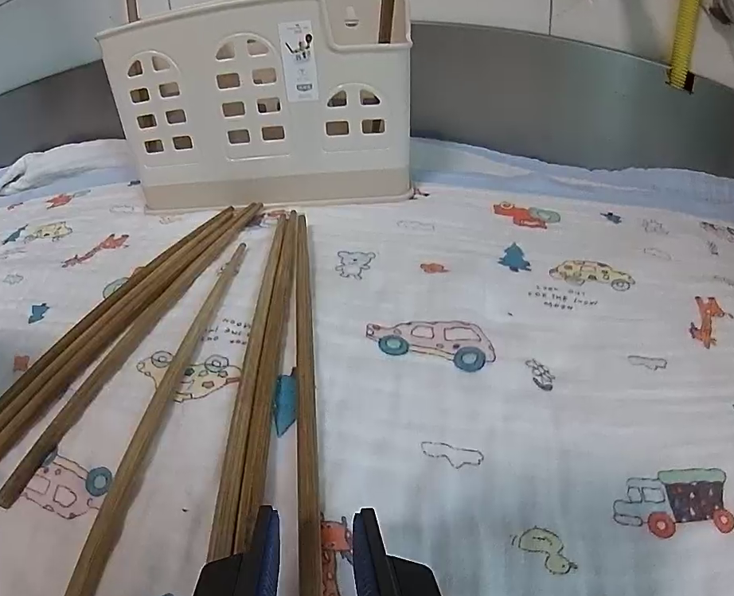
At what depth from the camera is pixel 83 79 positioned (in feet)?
1.281

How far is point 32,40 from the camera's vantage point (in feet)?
1.247

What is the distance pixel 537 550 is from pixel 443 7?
403 mm

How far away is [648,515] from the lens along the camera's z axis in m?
0.140

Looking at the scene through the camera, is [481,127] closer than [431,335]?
No

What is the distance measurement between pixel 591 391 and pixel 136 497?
0.182 m

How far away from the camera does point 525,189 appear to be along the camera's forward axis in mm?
348

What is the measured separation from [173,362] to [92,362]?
0.154ft

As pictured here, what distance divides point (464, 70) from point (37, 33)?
423 millimetres

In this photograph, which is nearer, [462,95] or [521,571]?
[521,571]

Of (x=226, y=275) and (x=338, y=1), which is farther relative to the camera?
(x=338, y=1)

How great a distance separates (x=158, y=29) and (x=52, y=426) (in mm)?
232

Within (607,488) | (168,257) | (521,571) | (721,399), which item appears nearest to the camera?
(521,571)

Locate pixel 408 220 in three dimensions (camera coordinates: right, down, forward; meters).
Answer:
(0.026, -0.048, 0.303)

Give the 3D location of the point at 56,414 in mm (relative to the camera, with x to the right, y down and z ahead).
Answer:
(-134, 46, 178)

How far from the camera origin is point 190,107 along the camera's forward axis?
11.06 inches

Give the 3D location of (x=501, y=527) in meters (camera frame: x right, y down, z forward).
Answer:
(0.045, 0.071, 0.140)

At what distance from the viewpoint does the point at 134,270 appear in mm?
269

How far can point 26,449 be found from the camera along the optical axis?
0.162 m

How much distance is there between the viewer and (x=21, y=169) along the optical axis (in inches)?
16.51

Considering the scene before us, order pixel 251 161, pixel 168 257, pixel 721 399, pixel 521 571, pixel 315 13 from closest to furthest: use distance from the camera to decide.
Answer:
pixel 521 571 < pixel 721 399 < pixel 315 13 < pixel 168 257 < pixel 251 161

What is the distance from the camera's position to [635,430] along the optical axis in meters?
0.170

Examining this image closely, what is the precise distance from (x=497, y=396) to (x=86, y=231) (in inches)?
11.93
